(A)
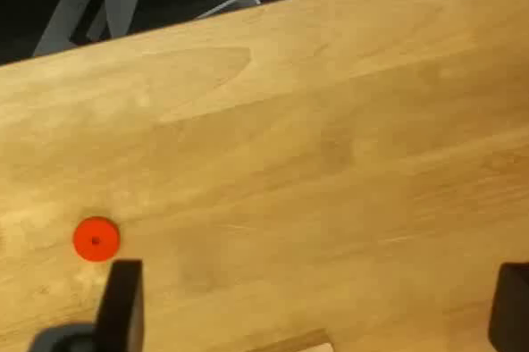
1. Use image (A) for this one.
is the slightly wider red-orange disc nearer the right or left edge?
left
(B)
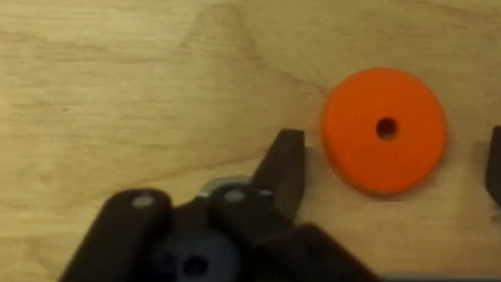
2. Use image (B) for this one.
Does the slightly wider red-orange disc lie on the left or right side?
right
